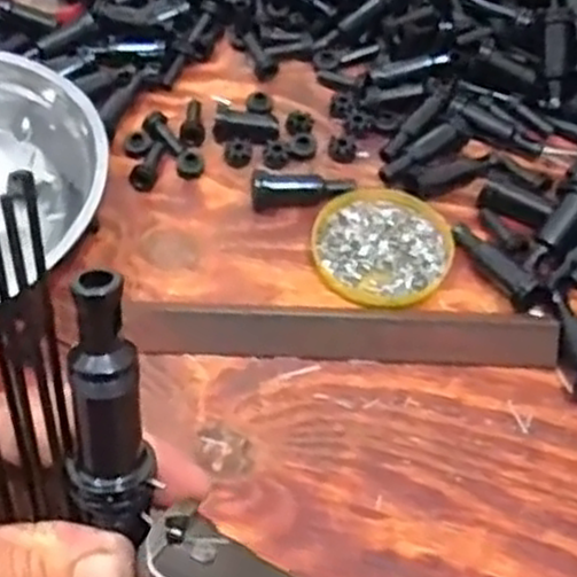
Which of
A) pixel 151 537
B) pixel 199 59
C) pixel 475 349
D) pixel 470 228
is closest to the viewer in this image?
pixel 151 537

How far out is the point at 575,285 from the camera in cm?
51.8

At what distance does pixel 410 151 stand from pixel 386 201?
0.044m

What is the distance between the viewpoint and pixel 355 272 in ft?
1.748

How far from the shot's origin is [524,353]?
0.500 m

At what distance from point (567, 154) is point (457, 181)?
0.092 metres

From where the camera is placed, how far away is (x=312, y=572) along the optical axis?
431 mm

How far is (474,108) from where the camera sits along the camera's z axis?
1.954 feet

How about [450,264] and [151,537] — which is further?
[450,264]

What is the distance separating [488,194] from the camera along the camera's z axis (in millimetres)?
556

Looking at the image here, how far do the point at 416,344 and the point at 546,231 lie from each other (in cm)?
11.3

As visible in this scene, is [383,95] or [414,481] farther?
[383,95]

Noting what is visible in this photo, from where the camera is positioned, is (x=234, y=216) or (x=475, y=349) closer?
(x=475, y=349)

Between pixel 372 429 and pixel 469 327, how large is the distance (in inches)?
3.24

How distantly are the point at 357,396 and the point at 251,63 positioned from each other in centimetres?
28.9

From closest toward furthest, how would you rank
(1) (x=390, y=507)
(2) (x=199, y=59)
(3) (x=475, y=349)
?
(1) (x=390, y=507), (3) (x=475, y=349), (2) (x=199, y=59)

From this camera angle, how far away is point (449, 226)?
55.1cm

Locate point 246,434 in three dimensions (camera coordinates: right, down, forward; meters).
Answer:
(-0.023, 0.079, 0.473)

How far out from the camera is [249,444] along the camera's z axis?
0.470 metres

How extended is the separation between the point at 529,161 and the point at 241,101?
0.677 ft

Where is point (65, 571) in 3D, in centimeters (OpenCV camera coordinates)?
(-6.1, 7.7, 23.6)

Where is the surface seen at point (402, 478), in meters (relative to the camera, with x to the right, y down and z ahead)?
(0.058, 0.098, 0.461)

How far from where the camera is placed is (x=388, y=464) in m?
0.465
